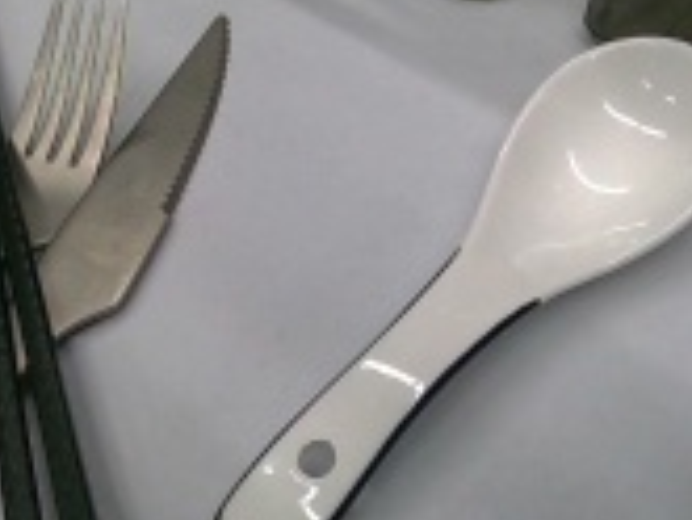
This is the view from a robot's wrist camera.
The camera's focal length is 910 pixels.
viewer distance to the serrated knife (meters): 0.19
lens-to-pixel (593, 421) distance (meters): 0.16
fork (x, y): (65, 106)
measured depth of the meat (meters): meat not found
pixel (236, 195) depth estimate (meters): 0.20
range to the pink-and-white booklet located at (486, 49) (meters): no pink-and-white booklet in this image
